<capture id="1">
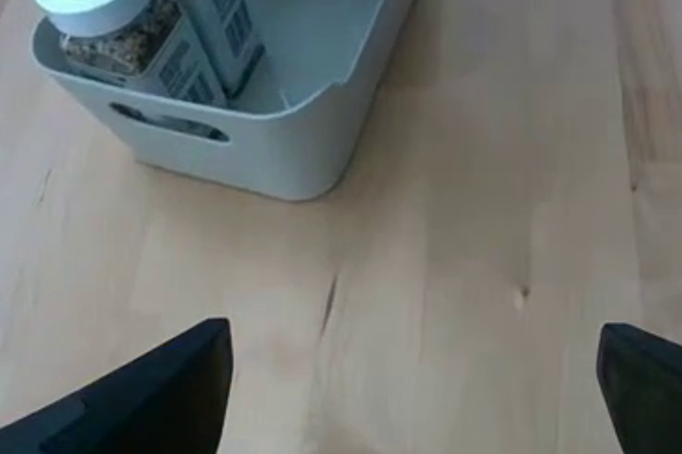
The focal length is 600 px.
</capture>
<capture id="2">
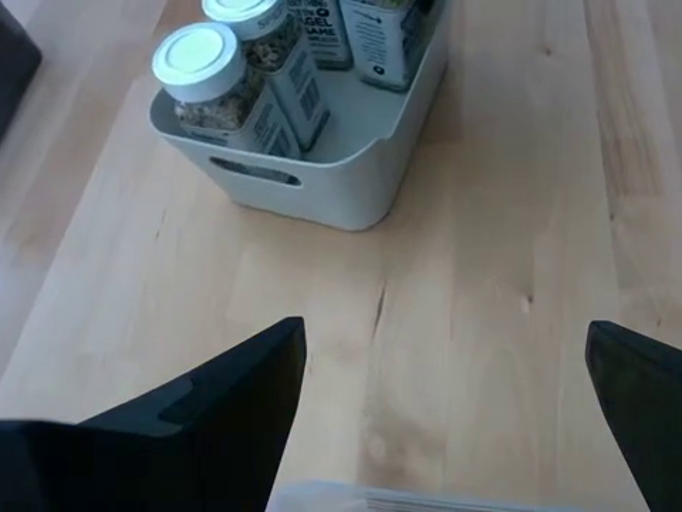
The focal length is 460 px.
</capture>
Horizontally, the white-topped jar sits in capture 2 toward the left.
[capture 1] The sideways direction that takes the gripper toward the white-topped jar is left.
